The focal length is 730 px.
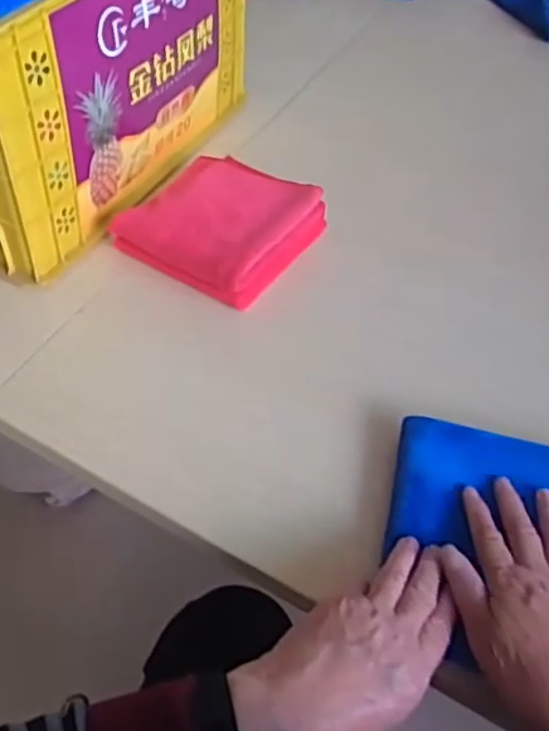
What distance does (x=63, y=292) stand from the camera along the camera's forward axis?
755mm

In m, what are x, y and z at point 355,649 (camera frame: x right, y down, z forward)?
(0.046, 0.163, 0.478)

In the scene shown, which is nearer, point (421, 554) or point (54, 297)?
point (421, 554)

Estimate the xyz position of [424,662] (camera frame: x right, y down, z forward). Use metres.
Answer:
(0.090, 0.176, 0.500)

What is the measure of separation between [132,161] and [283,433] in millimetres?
394

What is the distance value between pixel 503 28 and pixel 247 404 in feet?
3.297

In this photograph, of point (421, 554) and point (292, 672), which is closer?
point (292, 672)

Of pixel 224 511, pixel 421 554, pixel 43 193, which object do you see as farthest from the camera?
pixel 43 193

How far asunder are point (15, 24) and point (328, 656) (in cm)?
52.3

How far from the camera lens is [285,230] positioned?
775mm

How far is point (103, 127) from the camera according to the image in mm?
734

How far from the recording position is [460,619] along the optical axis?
0.526m

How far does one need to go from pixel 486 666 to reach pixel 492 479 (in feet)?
0.471

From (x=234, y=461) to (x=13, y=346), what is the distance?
0.253m

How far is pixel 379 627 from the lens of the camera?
1.614 feet

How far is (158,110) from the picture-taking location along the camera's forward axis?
810 millimetres

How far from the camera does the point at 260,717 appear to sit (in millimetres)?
450

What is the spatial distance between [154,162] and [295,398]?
0.401 metres

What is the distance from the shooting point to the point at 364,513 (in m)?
0.599

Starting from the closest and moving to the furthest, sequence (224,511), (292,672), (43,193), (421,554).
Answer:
(292,672) < (421,554) < (224,511) < (43,193)

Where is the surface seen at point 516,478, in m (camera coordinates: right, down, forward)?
(0.187, 0.082, 0.611)

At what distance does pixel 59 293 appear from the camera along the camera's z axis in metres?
0.753

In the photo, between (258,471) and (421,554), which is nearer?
(421,554)
